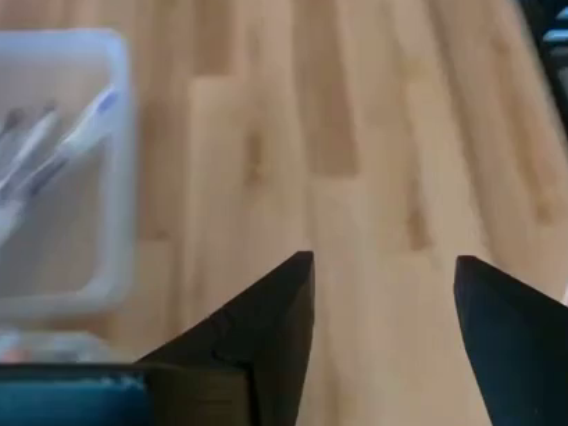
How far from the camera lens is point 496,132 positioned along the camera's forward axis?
14.24 inches

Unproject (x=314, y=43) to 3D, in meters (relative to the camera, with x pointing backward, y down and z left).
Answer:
(-0.405, -0.154, -0.028)

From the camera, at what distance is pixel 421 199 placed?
0.34m

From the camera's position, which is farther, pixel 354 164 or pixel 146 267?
pixel 354 164

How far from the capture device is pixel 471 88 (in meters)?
0.38

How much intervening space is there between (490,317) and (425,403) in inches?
9.14

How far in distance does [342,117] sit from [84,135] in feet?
0.63

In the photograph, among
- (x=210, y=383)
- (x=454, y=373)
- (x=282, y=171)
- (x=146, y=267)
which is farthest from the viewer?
(x=282, y=171)

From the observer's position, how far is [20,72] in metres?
0.36

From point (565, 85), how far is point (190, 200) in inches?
13.65

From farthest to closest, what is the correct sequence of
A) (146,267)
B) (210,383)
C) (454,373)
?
(146,267), (454,373), (210,383)

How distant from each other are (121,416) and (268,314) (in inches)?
1.54

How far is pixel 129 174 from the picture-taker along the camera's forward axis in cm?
35.3

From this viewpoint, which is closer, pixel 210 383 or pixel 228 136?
pixel 210 383

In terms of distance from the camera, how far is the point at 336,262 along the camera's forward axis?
0.32m

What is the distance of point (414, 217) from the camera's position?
33.4 cm

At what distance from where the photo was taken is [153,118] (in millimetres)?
374

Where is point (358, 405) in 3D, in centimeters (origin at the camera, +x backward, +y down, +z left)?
(-28.3, 12.3, -4.8)

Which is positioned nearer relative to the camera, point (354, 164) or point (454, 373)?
point (454, 373)

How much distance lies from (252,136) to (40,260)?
0.556 feet

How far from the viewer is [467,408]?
10.98 inches

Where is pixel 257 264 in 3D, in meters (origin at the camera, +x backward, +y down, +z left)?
(-0.323, 0.036, 0.017)

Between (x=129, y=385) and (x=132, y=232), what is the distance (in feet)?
1.02
